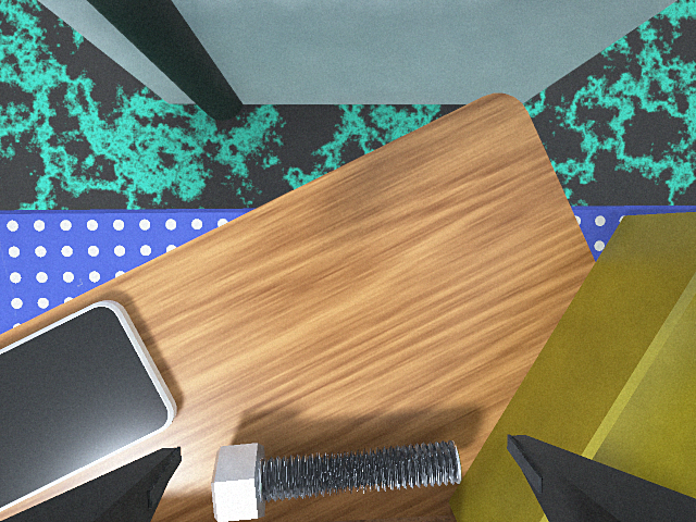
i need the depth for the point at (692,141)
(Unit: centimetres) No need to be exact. Depth: 100 cm.
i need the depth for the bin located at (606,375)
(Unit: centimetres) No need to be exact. Depth: 18 cm.
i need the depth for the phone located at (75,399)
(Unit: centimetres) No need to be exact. Depth: 22 cm.
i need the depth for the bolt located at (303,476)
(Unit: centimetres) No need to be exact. Depth: 21 cm.
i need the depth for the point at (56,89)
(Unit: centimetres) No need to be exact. Depth: 95 cm.
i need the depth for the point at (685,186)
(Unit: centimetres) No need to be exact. Depth: 101 cm.
